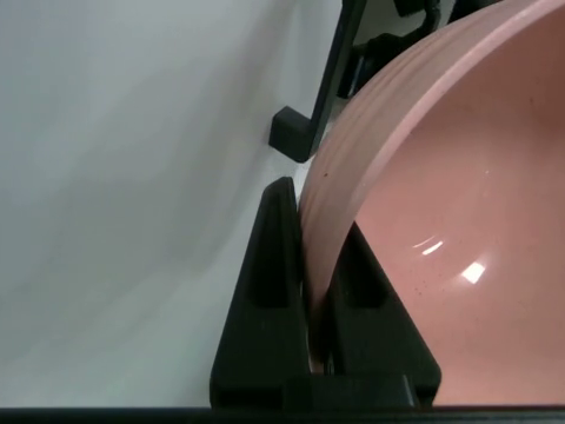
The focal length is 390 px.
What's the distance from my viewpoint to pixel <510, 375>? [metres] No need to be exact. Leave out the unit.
0.16
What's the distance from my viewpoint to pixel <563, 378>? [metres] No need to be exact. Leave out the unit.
0.16
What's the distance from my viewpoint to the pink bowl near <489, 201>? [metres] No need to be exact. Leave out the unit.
0.16
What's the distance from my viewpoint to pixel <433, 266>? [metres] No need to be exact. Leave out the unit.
0.17
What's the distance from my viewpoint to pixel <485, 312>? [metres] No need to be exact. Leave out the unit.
0.17
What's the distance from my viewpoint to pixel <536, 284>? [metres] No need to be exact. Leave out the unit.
0.17
